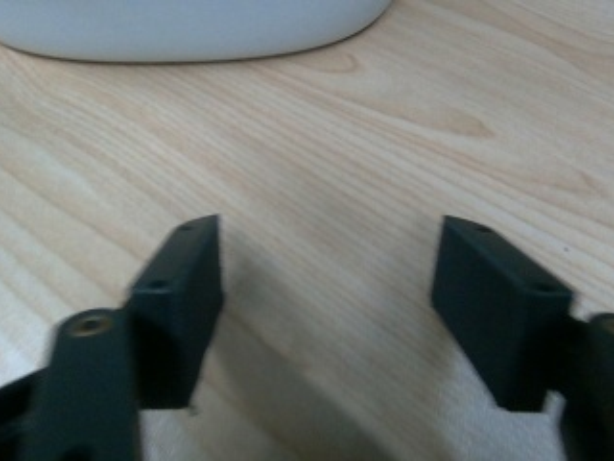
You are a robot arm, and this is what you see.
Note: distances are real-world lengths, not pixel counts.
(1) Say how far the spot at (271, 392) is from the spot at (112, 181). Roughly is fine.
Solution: Estimated: 8 centimeters.
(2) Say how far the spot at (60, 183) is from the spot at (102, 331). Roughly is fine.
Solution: Estimated: 8 centimeters.
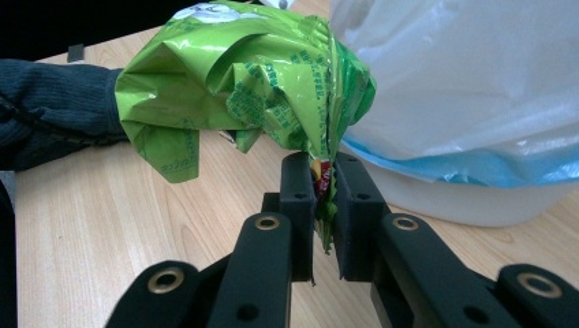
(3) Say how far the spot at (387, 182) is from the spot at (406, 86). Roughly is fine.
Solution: Estimated: 10 centimeters.
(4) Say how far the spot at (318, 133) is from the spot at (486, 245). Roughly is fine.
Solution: Estimated: 22 centimeters.
